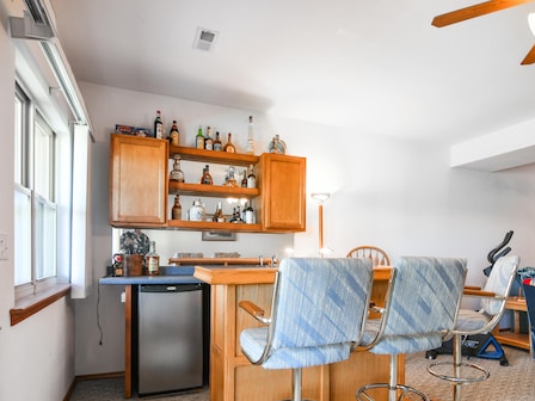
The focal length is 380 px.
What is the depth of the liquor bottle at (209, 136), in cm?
368.8
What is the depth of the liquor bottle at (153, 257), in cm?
335.5
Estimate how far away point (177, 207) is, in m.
3.588
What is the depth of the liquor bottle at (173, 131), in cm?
351.6
